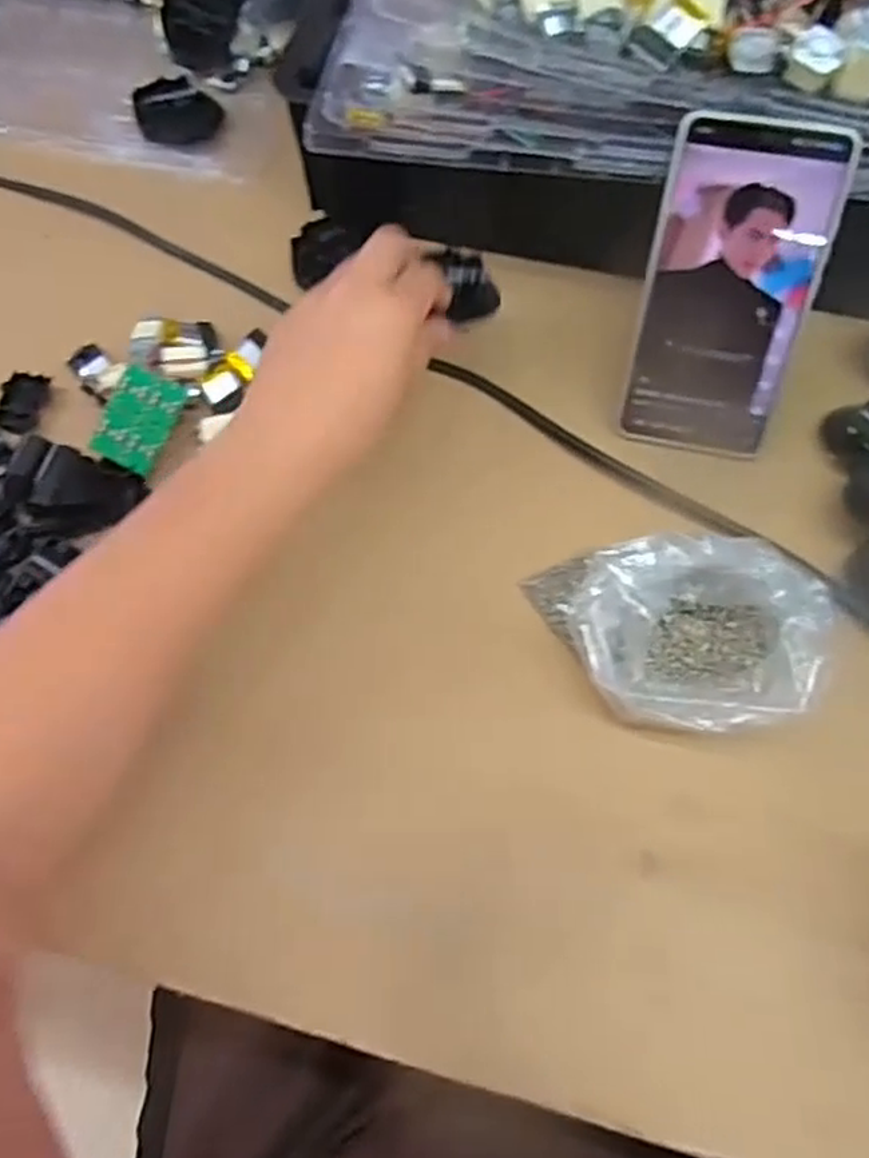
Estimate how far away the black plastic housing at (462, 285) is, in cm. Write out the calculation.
Edges: (449, 247), (473, 323)
Physical span parallel to the image plane: about 4.2 cm
Span in pixels = sqrt((473 - 449)^2 + (323 - 247)^2) = 80 px
Focal length: about 890 px
Distance from the camera = focal length * physical span / span in pixels = 890 * 4.2 / 80 = 46.7 cm
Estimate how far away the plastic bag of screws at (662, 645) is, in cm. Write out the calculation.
Edges: (539, 615), (839, 615)
Physical span parallel to the image plane: about 13.8 cm
Span in pixels = 839 - 539 = 300 px
Distance from the camera = focal length * physical span / span in pixels = 890 * 13.8 / 300 = 40.9 cm
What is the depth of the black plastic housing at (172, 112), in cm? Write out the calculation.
Edges: (132, 112), (226, 112)
Physical span parallel to the image plane: about 6.6 cm
Span in pixels = 226 - 132 = 94 px
Distance from the camera = focal length * physical span / span in pixels = 890 * 6.6 / 94 = 62.5 cm
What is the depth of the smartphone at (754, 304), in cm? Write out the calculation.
Edges: (774, 118), (696, 450)
Physical span parallel to the image plane: about 16.9 cm
Span in pixels = sqrt((774 - 696)^2 + (450 - 118)^2) = 341 px
Distance from the camera = focal length * physical span / span in pixels = 890 * 16.9 / 341 = 44.1 cm
